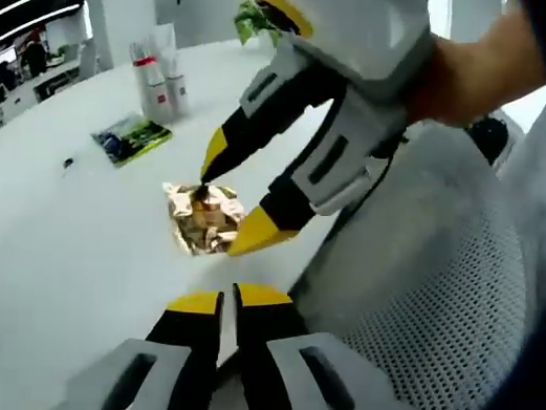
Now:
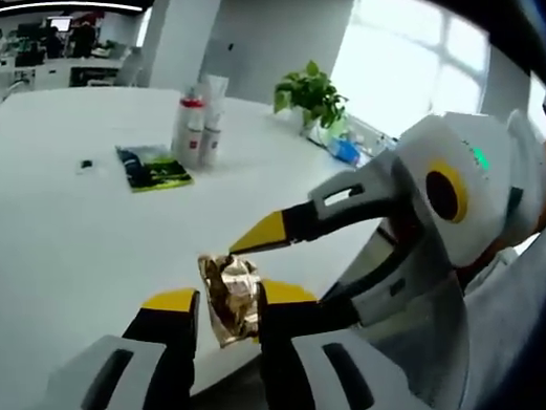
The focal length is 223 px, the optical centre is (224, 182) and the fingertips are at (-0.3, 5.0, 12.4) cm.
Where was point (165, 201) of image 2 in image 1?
[150, 162]
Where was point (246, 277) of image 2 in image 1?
[222, 199]
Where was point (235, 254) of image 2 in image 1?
[207, 181]
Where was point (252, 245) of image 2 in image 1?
[209, 165]
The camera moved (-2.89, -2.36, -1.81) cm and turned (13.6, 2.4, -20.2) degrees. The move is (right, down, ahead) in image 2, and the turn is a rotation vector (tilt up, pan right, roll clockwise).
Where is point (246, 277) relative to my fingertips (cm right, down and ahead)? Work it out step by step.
Match in image 1: (222, 199)
Lens distortion: small
Without the rotation = (222, 199) rotated by (-13.6, -2.4, 20.2) degrees = (197, 250)
Disparity in x = 197 − 246 = -49 px
Pixels from centre = 197 − 224 = -27 px
Depth = (focal length × move right − pixels from centre × move ahead) / disparity = (223 × (-2.89) − (-27) × (-1.81)) / (-49) = (-644.47 − 48.87) / (-49) = -693.34 / (-49) = 14.1 cm
Right of the camera ≈ 1.5 cm
Down from the camera ≈ 6.4 cm
Offset = (right, down, depth) − fingertips = (1.5, 6.4, 14.1) − (-0.3, 5.0, 12.4) = (1.8, 1.4, 1.7) cm
Between the fingers? no
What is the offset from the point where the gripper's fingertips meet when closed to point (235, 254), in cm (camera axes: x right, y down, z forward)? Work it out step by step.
Match in image 1: (207, 181)
Lens distortion: small
Without the rotation = (207, 181) rotated by (-13.6, -2.4, 20.2) degrees = (189, 226)
Disparity in x = 189 − 235 = -46 px
Pixels from centre = 189 − 224 = -35 px
Depth = (focal length × move right − pixels from centre × move ahead) / disparity = (223 × (-2.89) − (-35) × (-1.81)) / (-46) = (-644.47 − 63.35) / (-46) = -707.82 / (-46) = 15.4 cm
Right of the camera = (x − centre x) × depth / focal length = (235 − 224) × 15.4 / 223 = 0.8 cm
Down from the camera = (y − centre y) × depth / focal length = (254 − 182) × 15.4 / 223 = 5.0 cm
Offset = (right, down, depth) − fingertips = (0.8, 5.0, 15.4) − (-0.3, 5.0, 12.4) = (1.1, 0.0, 3.0) cm
Between the fingers? no
